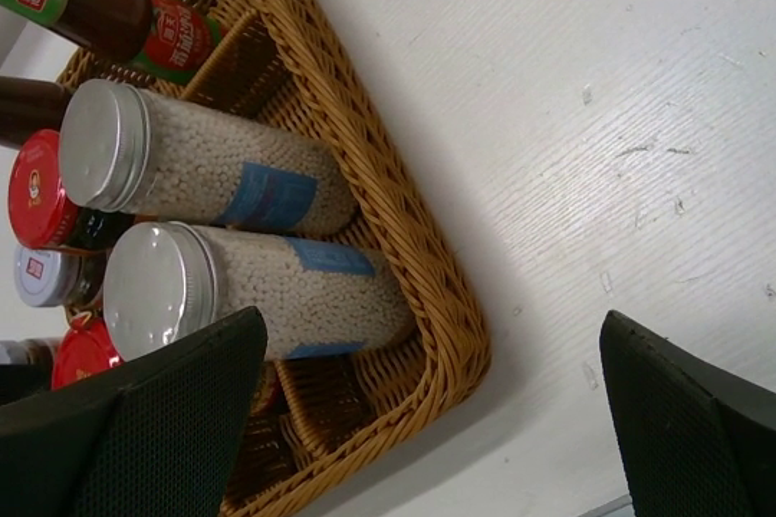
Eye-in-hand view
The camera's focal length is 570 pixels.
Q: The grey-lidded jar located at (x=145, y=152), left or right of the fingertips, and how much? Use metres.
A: Left: 0.128 metres.
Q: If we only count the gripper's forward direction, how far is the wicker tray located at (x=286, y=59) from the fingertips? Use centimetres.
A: Roughly 21.4 centimetres.
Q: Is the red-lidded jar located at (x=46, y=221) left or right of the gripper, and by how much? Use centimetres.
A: Left: 21.0 centimetres.
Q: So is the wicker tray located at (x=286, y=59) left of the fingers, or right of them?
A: Left.
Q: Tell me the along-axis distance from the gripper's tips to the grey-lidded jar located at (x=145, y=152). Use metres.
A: Roughly 0.106 metres.
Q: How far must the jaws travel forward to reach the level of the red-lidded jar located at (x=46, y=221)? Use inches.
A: Roughly 4.6 inches.
